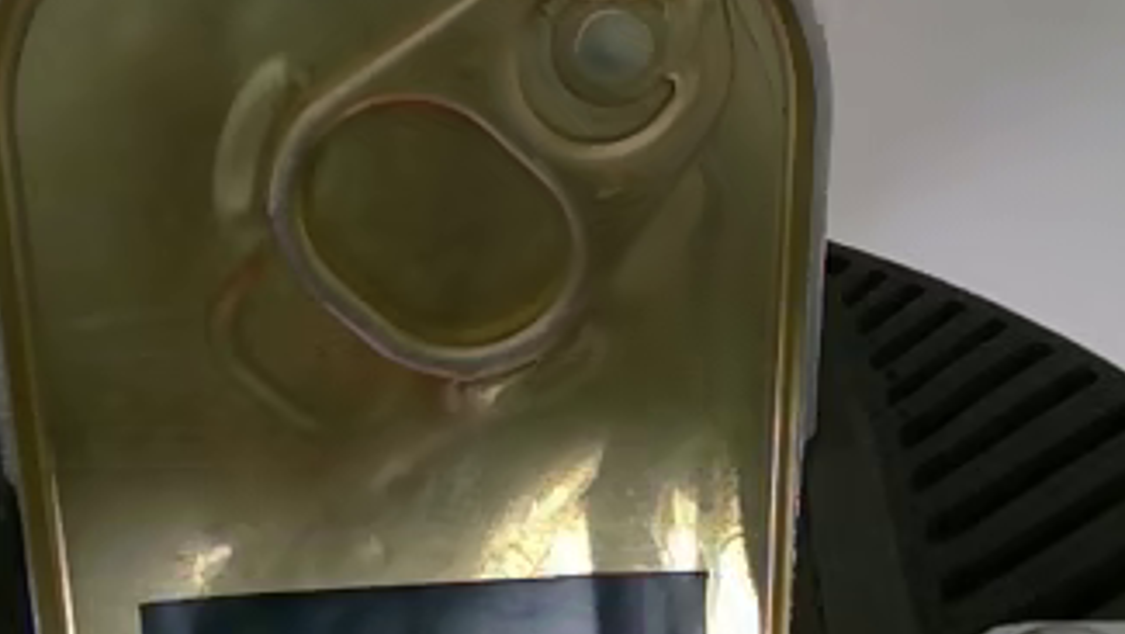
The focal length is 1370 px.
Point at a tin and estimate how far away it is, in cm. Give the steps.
Position in the image: (417, 483)
Opposite edges: (1, 431), (797, 431)
Size in pixels = 797 - 1 = 796 px
Actual size ≈ 5.2 cm
Depth = focal length × actual size / size in pixels = 1370 × 5.2 / 796 = 8.9 cm
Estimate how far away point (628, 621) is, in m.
0.093
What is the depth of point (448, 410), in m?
0.090
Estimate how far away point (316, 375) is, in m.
0.088
